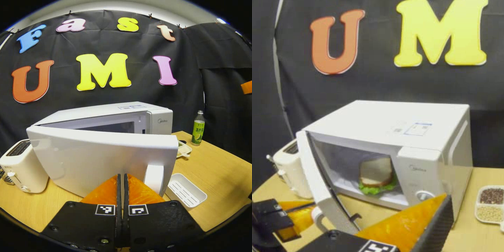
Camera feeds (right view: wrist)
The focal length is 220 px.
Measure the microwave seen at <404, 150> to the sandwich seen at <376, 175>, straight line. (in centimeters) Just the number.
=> 23.6
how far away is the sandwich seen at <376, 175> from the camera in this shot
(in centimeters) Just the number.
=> 61.8
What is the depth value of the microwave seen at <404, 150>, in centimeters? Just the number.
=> 41.6
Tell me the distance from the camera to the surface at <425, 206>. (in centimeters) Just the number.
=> 13.3
